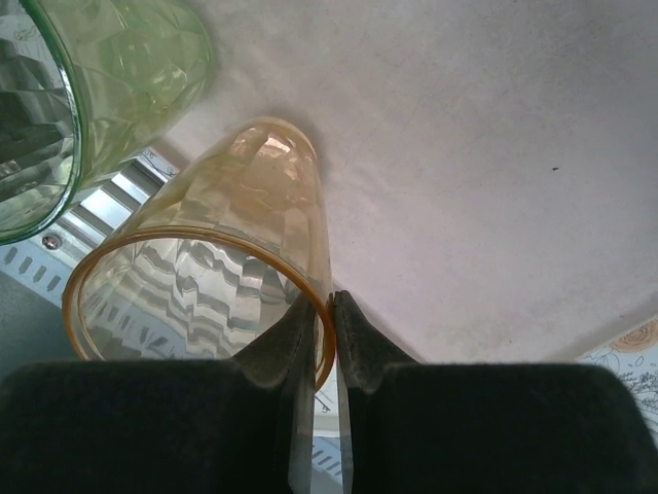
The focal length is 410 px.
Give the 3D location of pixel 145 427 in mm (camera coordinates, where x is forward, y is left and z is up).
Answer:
(32, 15, -14)

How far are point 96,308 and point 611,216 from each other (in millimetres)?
277

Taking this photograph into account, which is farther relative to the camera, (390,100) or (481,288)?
(481,288)

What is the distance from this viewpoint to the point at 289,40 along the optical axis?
20.9 cm

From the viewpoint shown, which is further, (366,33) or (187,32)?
(366,33)

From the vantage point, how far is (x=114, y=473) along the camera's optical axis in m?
0.03

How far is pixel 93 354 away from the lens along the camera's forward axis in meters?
0.13

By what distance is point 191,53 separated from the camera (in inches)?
7.18

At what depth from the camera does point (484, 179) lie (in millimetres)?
239

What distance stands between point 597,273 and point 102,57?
0.29 metres

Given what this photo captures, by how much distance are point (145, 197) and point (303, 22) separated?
0.14 m

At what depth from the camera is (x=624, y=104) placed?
216 millimetres

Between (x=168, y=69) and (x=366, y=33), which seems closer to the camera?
(x=168, y=69)

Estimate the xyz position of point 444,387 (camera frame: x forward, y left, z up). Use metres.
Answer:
(0.034, -0.010, -0.012)

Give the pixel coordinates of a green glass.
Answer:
[112,72]

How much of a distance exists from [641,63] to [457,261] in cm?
14.3

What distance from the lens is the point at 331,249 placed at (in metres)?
0.27

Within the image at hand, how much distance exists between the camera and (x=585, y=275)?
0.875 ft
